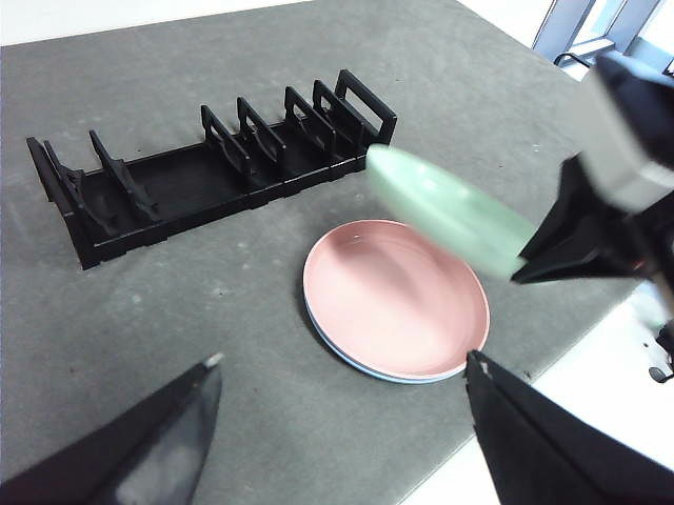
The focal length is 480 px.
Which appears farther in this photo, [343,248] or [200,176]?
[200,176]

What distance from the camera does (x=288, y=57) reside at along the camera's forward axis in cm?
81.4

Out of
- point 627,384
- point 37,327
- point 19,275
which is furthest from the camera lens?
point 627,384

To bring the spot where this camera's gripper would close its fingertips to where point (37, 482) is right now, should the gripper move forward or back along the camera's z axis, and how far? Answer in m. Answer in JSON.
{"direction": "back", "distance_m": 0.052}

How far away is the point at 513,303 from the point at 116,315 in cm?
42.6

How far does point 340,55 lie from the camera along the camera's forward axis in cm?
85.5

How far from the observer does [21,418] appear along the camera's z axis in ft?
1.26

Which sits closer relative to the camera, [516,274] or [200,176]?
[516,274]

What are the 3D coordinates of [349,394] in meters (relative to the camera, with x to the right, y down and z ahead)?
(0.004, 0.133, 0.450)

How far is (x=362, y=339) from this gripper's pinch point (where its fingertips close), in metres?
0.36

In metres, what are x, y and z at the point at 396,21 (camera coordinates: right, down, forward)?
(0.105, -0.475, 0.984)

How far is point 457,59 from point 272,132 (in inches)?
21.09

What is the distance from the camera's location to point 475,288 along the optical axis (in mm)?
528

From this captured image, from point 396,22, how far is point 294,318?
0.74 metres

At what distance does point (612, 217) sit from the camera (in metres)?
0.30

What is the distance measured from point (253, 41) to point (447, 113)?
1.160ft

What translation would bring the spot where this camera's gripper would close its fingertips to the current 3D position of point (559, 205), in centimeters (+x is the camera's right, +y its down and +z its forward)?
(14.8, -6.3, 21.0)

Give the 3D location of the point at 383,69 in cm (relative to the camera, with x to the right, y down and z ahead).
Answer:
(6.9, -32.5, 85.0)

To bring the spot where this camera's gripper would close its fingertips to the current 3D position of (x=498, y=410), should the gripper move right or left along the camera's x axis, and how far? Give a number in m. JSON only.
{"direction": "right", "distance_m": 0.031}

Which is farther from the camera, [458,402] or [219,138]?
[219,138]

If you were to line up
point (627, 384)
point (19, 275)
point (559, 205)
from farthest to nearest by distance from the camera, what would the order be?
point (627, 384)
point (19, 275)
point (559, 205)

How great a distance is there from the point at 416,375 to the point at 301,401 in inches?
4.38

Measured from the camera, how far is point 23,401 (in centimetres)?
39.1

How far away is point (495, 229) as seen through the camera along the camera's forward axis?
426 millimetres

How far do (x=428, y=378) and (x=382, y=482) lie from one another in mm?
99

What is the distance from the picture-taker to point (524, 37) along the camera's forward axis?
5.383ft

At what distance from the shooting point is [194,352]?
44.7cm
